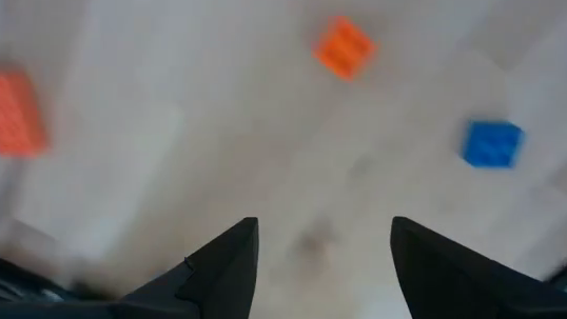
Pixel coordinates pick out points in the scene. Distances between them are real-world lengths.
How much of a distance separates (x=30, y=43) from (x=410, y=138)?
299 millimetres

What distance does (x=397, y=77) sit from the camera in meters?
0.255

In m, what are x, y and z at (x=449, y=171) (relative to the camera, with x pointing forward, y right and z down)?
(0.284, 0.140, 0.010)

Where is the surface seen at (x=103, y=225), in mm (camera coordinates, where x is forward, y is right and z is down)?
(324, -171, 63)

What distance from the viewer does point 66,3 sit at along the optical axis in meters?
0.246

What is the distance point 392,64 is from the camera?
25.1 cm

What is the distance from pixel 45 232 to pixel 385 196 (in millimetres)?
325

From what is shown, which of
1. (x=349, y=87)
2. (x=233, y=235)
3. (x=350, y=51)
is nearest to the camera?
(x=233, y=235)

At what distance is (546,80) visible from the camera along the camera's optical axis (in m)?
0.250

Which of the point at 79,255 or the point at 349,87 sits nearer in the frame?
the point at 349,87

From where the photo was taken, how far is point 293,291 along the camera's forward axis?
34.7 cm

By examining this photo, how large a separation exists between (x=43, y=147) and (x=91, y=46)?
0.333 ft

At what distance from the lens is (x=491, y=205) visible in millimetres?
296

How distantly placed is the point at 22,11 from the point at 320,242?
298 millimetres

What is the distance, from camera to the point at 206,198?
0.306 m

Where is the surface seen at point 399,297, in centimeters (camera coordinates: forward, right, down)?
(34.5, 12.1, 14.4)

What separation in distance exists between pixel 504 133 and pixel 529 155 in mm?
45

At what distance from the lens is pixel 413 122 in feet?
0.880

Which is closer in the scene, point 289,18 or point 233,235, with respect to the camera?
point 233,235

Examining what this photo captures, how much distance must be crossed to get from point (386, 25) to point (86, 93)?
0.762 feet

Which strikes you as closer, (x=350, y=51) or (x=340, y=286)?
(x=350, y=51)

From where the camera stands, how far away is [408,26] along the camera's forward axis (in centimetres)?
24.0

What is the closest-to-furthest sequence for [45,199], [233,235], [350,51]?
[233,235], [350,51], [45,199]
